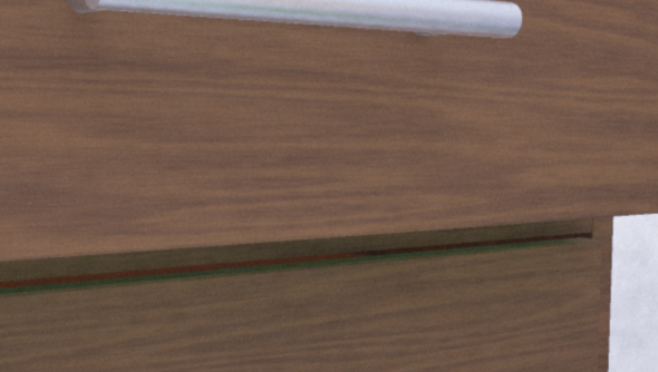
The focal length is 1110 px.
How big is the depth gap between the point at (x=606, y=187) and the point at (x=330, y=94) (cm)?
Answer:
8.0
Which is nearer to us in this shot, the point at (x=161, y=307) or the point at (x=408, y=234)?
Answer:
point at (x=161, y=307)
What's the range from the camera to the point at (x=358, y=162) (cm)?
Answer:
34.8
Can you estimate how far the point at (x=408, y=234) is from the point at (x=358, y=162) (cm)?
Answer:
10.7
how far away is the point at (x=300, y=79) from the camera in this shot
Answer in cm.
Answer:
33.2
